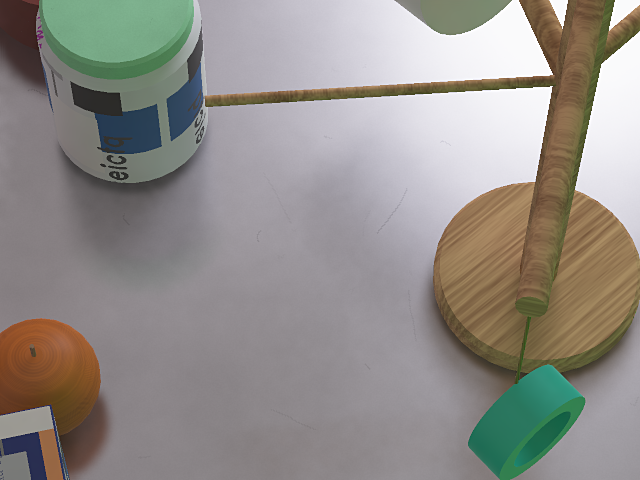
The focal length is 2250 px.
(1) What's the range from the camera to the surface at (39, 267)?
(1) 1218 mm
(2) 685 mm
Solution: (1) 1218 mm
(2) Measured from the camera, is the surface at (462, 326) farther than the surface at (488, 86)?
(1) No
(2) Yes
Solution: (2) Yes
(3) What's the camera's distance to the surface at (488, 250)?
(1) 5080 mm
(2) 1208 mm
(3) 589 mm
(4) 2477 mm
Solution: (2) 1208 mm
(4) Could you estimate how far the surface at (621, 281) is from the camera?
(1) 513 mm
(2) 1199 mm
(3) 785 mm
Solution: (2) 1199 mm
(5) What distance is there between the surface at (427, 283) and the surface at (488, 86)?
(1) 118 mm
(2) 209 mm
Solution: (2) 209 mm
